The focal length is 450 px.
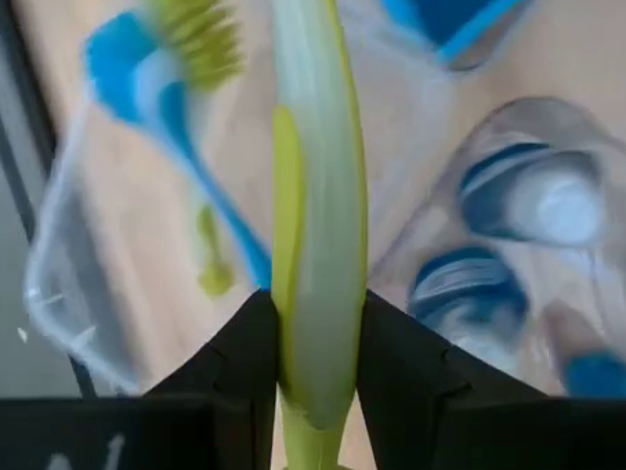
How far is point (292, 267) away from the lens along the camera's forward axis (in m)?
0.09

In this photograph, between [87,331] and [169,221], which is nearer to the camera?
[87,331]

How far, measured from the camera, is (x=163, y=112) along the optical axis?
23.1 cm

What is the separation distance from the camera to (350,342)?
92mm

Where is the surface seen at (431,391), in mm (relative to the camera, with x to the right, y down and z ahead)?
(16, 21, 62)

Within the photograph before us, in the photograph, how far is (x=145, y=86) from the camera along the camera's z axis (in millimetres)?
216

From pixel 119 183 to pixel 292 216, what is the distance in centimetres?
38.3

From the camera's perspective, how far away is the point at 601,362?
0.34 meters

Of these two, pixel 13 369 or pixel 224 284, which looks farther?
pixel 13 369

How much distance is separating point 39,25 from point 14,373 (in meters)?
1.76

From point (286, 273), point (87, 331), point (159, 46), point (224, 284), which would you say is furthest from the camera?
point (224, 284)

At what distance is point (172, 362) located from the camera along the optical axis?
44.5 cm

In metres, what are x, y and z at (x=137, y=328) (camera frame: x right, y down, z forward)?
(-0.182, 0.097, 0.449)

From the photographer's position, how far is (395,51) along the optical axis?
19.9cm

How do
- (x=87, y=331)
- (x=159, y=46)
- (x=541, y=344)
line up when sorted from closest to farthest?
(x=159, y=46)
(x=87, y=331)
(x=541, y=344)

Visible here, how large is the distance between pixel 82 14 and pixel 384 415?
458 millimetres

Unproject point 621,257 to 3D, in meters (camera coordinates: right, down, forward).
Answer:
(0.213, 0.016, 0.326)

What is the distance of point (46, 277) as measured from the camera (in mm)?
283

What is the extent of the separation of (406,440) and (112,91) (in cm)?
22.7

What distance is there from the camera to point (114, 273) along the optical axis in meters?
0.44

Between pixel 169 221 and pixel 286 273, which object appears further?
pixel 169 221

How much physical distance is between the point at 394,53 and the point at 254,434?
0.592 feet

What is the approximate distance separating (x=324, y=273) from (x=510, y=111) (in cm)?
29.0
